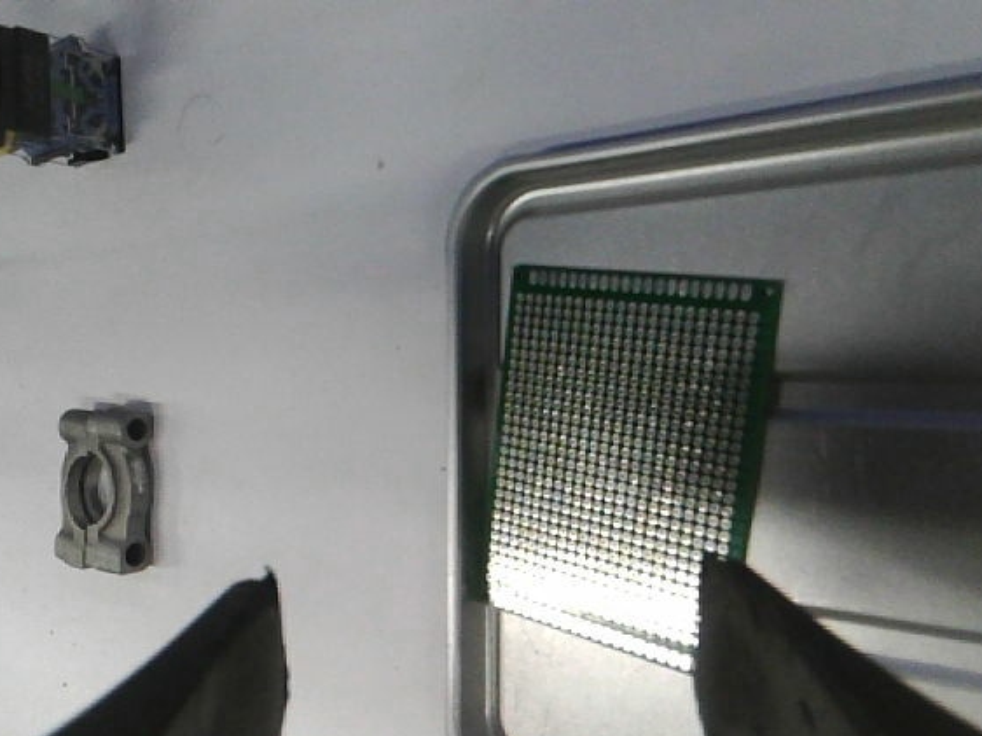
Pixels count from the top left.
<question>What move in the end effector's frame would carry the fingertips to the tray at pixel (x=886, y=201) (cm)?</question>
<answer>Right 6.9 cm, up 5.0 cm, forward 5.7 cm.</answer>
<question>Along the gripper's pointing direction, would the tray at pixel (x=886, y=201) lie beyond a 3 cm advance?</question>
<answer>Yep.</answer>
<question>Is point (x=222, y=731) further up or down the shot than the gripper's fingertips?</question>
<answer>Down.</answer>
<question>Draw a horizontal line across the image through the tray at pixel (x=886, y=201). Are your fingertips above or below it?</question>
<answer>Below.</answer>
